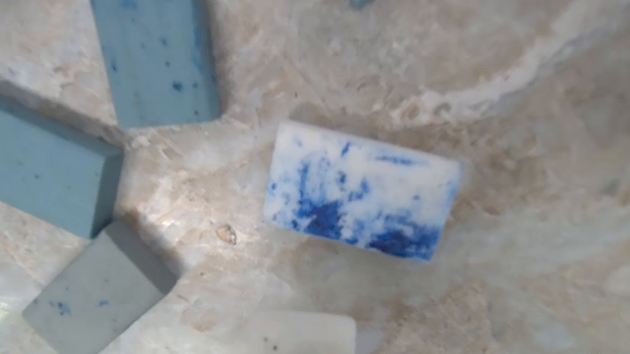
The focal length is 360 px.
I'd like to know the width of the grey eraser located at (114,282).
The physical width of the grey eraser located at (114,282) comes out to 2.4 cm.
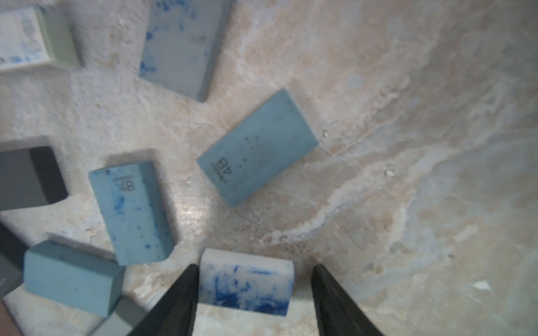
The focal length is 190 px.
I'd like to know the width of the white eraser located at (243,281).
The physical width of the white eraser located at (243,281) comes out to 2.5 cm.
